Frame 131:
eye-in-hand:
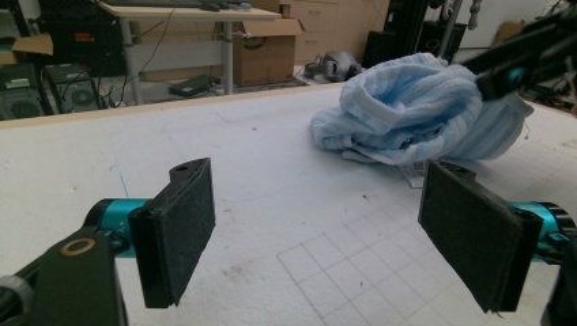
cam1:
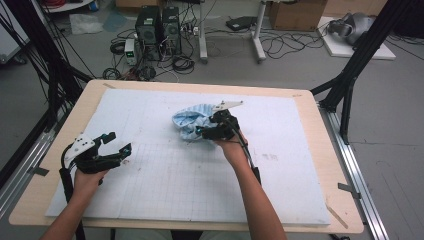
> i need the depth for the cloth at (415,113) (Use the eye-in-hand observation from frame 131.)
26.3 cm
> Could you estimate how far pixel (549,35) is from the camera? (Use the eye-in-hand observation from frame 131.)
24.3 cm
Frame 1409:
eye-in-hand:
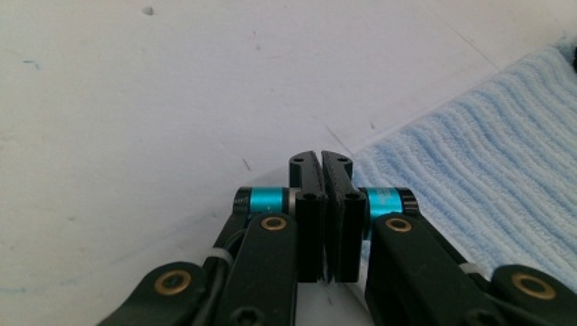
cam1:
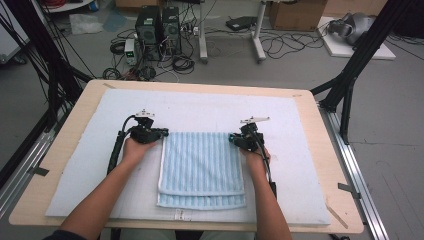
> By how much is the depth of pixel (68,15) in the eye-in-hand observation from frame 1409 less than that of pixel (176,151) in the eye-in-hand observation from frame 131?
15.0 cm
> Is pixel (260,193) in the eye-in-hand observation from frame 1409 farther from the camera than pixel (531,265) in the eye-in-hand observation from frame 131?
no
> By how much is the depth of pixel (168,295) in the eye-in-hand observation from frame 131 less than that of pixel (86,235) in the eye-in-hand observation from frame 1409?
2.2 cm
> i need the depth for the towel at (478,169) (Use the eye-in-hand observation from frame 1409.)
14.2 cm
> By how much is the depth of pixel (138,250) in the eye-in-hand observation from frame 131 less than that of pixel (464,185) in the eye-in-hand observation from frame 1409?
6.8 cm
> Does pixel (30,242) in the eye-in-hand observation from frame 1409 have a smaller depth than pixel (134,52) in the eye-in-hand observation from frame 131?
yes
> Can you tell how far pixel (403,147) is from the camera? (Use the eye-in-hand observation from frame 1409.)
14.1 cm
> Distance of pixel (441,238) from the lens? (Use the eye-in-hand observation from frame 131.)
9.0 cm
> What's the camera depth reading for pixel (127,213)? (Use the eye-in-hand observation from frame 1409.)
9.8 cm
